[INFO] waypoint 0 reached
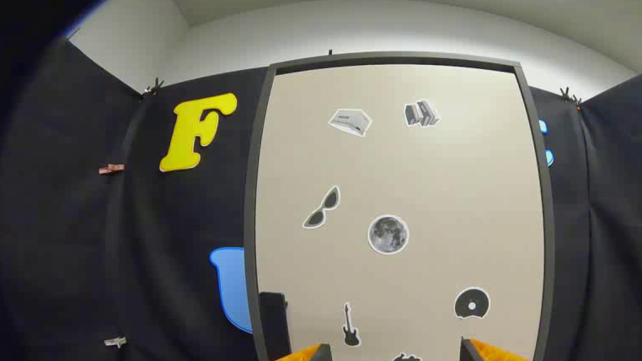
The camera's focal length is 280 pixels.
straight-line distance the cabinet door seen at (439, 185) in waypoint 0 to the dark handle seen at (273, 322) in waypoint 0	10 in.
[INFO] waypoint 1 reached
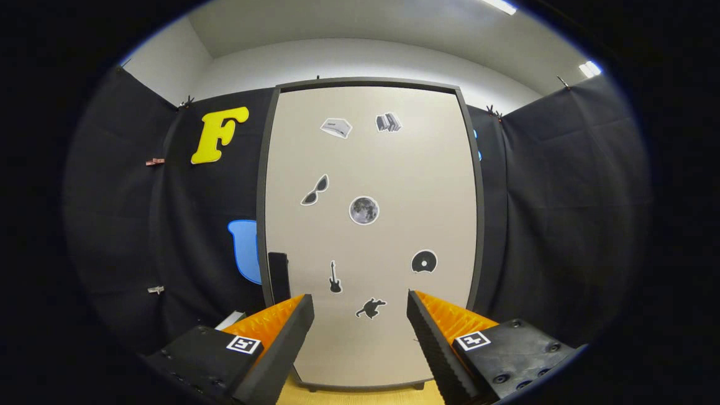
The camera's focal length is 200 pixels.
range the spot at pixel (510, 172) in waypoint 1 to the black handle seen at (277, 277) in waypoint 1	40 in.
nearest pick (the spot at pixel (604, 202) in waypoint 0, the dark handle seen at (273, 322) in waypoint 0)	The dark handle seen at (273, 322) in waypoint 0.
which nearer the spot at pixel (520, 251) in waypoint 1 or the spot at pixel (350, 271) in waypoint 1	The spot at pixel (350, 271) in waypoint 1.
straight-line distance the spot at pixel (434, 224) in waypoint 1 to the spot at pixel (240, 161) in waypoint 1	29 in.
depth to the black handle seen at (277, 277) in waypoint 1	11 in.
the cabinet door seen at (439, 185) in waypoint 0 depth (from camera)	11 in.
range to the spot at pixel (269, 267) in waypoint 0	12 in.
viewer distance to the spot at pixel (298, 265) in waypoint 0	11 in.
